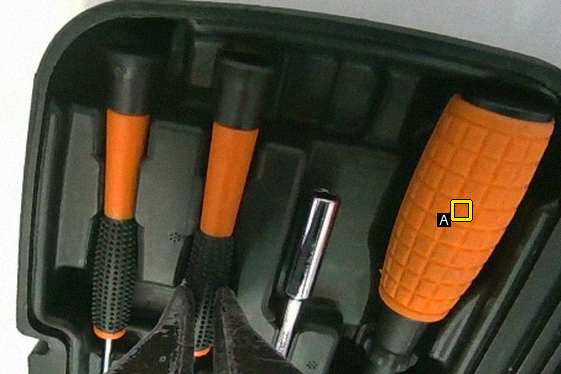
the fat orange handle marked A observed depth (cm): 12.1
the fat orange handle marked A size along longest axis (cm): 6.1
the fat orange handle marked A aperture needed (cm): 2.7
